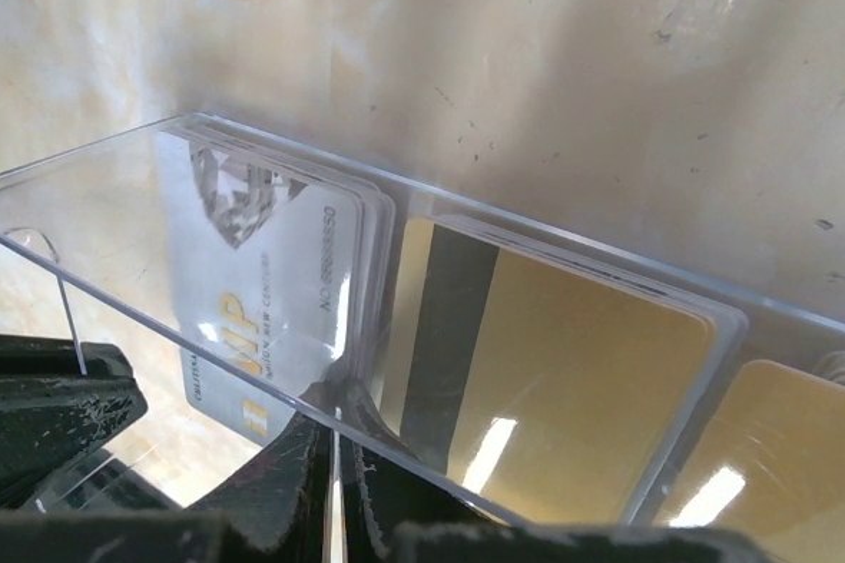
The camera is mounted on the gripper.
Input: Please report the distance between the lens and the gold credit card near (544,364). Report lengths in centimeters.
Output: 11.8 cm.
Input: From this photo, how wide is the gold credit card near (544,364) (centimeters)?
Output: 5.6 cm.
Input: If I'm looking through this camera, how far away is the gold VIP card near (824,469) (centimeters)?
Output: 10.1 cm.
